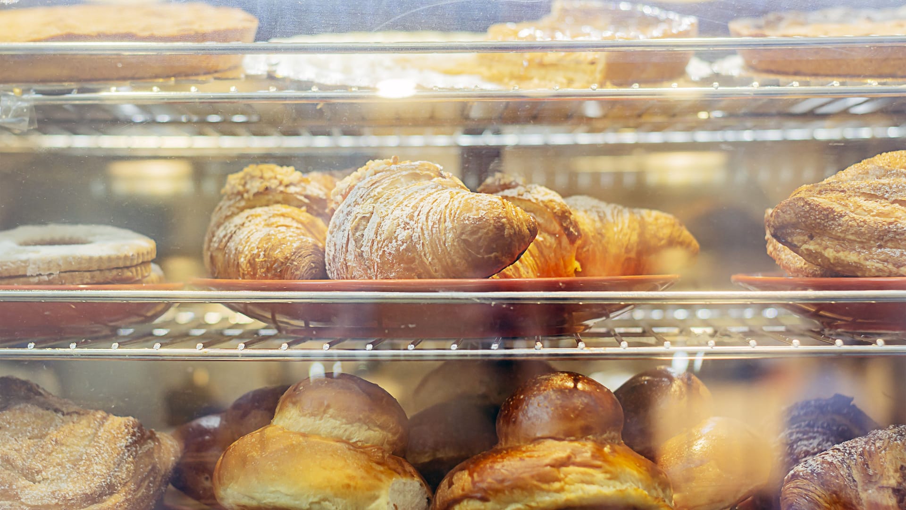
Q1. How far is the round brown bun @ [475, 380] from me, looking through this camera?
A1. 0.454 m

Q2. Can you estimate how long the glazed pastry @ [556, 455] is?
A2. 0.104 m

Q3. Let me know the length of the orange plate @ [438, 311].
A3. 0.258 m

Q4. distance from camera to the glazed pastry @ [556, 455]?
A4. 0.332 m

